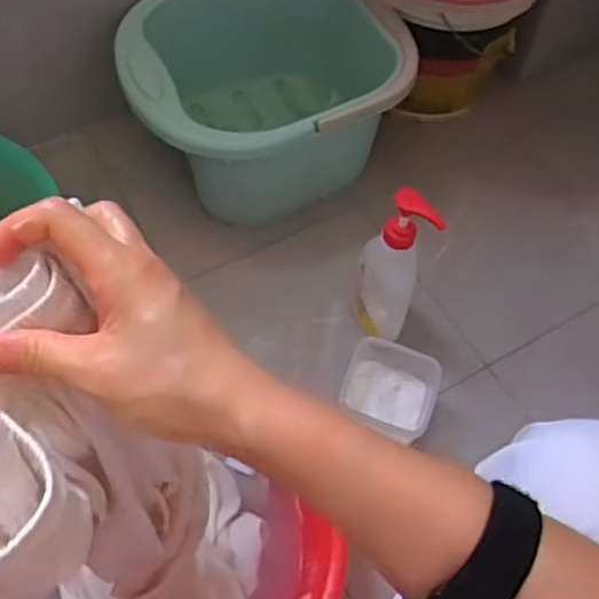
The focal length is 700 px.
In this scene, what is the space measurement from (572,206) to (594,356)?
24.1 cm

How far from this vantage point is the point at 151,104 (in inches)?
32.90

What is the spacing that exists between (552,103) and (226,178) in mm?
538

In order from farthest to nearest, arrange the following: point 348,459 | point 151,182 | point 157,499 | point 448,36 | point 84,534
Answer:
1. point 151,182
2. point 448,36
3. point 157,499
4. point 84,534
5. point 348,459

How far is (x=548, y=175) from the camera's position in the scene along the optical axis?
1064mm

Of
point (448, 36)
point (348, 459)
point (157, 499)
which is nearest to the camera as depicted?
point (348, 459)

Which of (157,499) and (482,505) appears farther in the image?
(157,499)

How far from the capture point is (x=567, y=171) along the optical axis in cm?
107.1

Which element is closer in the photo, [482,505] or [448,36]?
[482,505]

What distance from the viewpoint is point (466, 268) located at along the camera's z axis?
38.77 inches

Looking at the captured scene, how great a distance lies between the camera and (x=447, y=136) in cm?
107.7

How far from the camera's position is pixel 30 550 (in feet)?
0.93

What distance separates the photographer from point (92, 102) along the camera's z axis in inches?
41.43

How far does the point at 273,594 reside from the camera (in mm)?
700

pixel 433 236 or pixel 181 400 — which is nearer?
pixel 181 400

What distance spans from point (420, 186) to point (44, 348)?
803mm

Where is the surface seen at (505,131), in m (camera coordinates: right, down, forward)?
(0.315, -0.257, 1.069)

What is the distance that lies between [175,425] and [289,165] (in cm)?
72.8

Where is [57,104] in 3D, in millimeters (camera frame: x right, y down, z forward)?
(-369, -297, 1047)

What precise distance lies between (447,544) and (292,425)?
3.01 inches

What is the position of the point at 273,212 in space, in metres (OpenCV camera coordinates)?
(-0.039, -0.127, 1.017)

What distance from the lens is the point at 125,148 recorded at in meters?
1.05

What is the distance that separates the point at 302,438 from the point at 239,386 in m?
0.03
